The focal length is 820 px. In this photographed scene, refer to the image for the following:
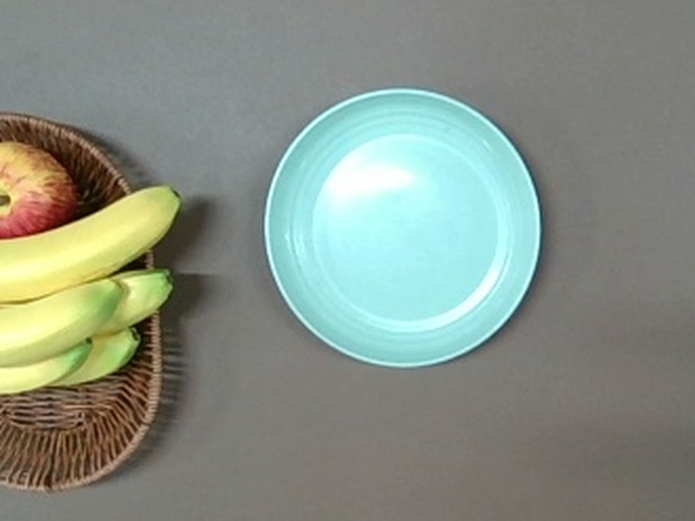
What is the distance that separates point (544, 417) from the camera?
60.5 centimetres

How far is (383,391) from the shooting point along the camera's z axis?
625mm

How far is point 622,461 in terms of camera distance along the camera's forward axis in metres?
0.597

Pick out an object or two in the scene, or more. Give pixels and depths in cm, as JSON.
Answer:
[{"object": "mint-green plate", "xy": [404, 227], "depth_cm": 60.8}, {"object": "wicker basket", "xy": [38, 446], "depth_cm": 66.0}]

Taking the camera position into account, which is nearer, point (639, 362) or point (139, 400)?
point (639, 362)

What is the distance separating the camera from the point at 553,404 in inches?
23.76

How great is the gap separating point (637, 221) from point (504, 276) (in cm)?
10.7

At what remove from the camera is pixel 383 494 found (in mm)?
631

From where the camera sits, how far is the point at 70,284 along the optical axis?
0.575m

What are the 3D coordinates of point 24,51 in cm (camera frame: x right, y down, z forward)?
(-23.4, -15.1, 65.3)

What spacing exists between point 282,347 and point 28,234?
191mm

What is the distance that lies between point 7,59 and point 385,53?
28.0 cm

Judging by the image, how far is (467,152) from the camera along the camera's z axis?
0.595m

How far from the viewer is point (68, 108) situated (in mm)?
651

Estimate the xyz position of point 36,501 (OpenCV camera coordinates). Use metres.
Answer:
(-0.249, 0.196, 0.679)

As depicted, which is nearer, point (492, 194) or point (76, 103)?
point (492, 194)

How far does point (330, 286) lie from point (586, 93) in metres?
0.235
